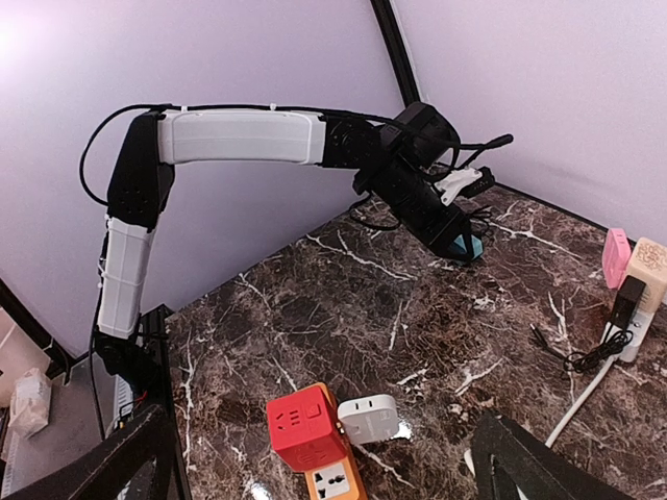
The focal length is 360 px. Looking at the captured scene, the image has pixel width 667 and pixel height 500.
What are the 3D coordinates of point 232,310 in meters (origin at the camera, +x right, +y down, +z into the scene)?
(-0.166, 0.109, 0.633)

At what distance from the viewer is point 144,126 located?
0.31 meters

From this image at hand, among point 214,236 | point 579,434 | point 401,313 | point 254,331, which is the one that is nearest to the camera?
point 579,434

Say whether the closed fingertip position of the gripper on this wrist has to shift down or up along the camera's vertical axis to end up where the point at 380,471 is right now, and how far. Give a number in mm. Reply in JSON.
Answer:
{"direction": "down", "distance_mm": 178}

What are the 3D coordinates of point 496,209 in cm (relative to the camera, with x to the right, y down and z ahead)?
(31.1, -7.4, 59.0)

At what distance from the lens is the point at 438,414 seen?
13.86 inches

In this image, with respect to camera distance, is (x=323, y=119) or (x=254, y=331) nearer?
(x=323, y=119)

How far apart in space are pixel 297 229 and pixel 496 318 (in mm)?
483

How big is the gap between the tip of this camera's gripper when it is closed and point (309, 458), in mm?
260

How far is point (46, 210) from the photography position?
0.55 m

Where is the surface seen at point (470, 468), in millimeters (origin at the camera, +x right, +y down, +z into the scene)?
(141, 209, 280)

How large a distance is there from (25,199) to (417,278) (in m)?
0.73

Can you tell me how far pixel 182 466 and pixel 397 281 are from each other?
1.361 feet

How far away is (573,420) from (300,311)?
0.42m

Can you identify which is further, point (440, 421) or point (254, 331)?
point (254, 331)

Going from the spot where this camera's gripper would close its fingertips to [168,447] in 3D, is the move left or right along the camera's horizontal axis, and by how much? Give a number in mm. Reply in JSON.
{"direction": "left", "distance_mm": 47}

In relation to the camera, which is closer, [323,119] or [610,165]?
[323,119]

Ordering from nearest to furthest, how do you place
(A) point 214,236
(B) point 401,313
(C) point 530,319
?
1. (C) point 530,319
2. (B) point 401,313
3. (A) point 214,236

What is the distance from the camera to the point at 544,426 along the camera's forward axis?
0.29 metres

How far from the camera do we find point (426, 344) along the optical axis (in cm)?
43.3

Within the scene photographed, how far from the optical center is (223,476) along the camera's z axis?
1.215ft

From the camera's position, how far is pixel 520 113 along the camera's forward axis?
530 millimetres

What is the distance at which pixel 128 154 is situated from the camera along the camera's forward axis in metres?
0.32

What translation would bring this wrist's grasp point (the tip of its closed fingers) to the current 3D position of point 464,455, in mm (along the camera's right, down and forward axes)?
(142, 155, 209)

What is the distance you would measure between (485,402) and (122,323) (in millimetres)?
479

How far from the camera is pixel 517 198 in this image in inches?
23.21

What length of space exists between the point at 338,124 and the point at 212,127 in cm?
13.2
